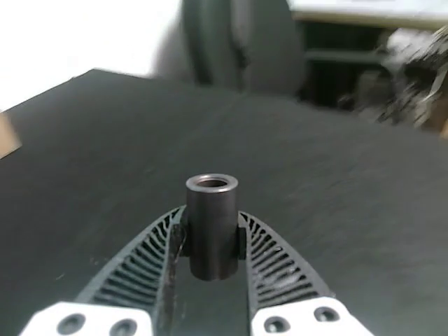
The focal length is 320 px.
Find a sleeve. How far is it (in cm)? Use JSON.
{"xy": [211, 210], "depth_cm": 11.5}
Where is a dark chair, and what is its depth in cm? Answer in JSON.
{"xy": [238, 42], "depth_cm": 74.1}
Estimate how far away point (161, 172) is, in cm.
34.5
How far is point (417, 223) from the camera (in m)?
0.274
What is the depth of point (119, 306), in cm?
8.2
